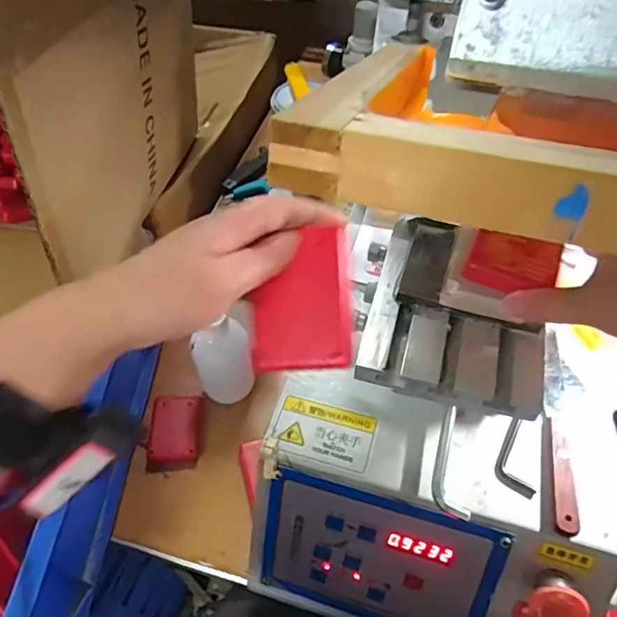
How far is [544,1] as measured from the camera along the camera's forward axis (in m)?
0.196

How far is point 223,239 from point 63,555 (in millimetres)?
362

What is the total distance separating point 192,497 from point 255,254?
1.314 feet

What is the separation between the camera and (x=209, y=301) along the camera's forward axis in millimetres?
259

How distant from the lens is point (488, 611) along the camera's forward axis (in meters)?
0.425

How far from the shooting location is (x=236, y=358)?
0.608m

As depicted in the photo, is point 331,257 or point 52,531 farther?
point 52,531

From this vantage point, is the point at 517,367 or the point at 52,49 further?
the point at 52,49

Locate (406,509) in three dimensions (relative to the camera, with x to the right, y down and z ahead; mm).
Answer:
(75, 154, 408)

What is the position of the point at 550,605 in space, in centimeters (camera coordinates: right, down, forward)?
(17.0, 20.9, 37.6)

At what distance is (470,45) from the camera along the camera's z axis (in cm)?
20.6

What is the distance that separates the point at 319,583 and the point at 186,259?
1.119 feet

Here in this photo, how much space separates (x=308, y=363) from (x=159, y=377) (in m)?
0.436

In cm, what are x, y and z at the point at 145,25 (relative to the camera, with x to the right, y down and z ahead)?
(-17.1, -29.8, 56.2)

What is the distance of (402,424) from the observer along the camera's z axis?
441mm

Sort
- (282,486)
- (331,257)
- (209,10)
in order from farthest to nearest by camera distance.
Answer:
(209,10) → (282,486) → (331,257)

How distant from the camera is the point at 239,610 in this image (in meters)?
0.523

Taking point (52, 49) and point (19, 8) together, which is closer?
point (19, 8)

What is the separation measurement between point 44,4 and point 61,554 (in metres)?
0.433

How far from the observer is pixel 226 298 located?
10.39 inches

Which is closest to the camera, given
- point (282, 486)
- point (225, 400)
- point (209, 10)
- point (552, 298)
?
point (552, 298)

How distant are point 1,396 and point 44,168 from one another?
0.699ft

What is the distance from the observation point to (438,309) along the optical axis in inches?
14.98
